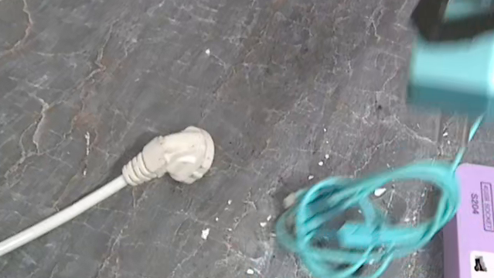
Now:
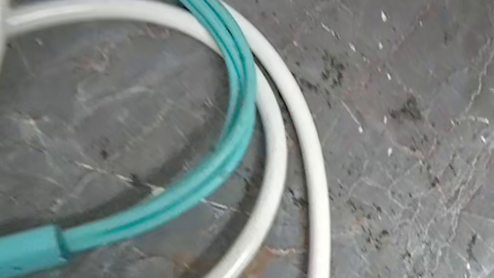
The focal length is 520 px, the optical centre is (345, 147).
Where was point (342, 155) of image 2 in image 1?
out of view
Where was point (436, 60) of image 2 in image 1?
out of view
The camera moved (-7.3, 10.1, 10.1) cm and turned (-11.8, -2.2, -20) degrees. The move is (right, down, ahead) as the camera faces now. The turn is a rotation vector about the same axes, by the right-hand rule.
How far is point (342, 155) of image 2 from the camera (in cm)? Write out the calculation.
Same point in image 1: out of view, so can't triangulate
Estimated depth ≈ 19.0 cm
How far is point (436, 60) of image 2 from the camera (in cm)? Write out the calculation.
Same point in image 1: out of view, so can't triangulate
Estimated depth ≈ 21.2 cm
